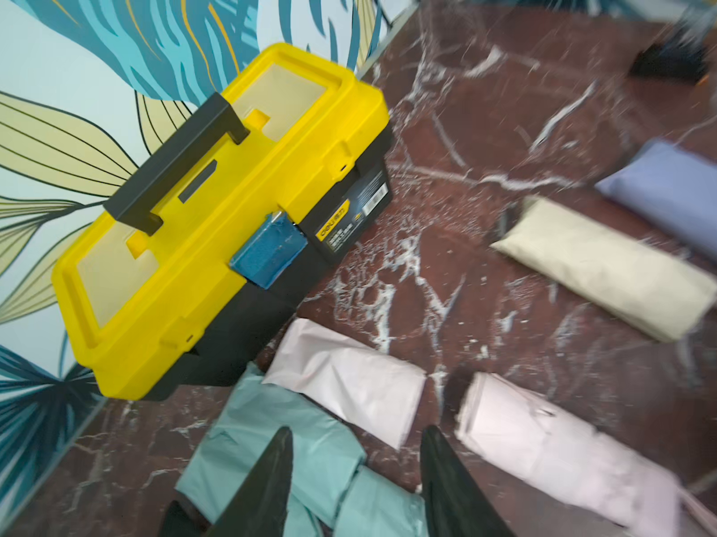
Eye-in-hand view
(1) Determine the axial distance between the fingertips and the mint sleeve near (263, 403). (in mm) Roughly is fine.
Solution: around 181 mm
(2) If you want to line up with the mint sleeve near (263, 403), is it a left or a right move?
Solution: left
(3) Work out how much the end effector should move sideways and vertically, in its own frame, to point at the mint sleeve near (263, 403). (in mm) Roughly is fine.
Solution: 107 mm left, then 201 mm down
